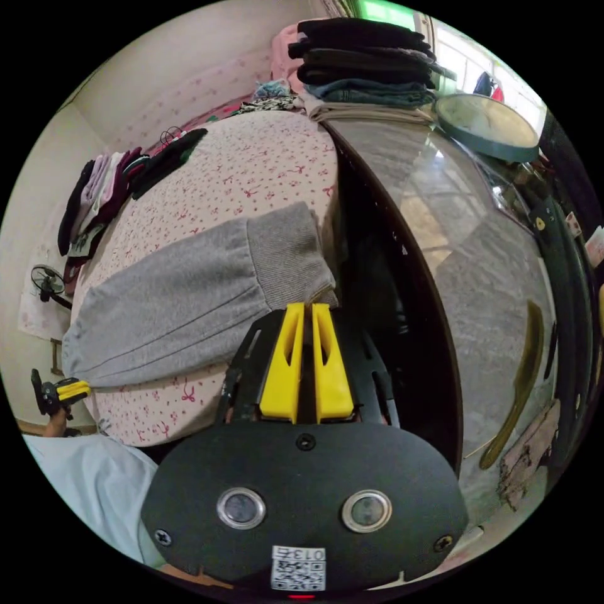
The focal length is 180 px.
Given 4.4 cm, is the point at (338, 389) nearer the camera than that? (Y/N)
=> N
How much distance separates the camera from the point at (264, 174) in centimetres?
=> Relative to the camera, the point at (264, 174) sits at a depth of 31.5 cm.
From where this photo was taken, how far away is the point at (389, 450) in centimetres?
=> The picture puts the point at (389, 450) at a depth of 4.1 cm.
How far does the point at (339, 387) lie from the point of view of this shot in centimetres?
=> The distance from the camera to the point at (339, 387) comes out to 6.7 cm.
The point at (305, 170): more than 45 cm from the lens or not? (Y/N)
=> N
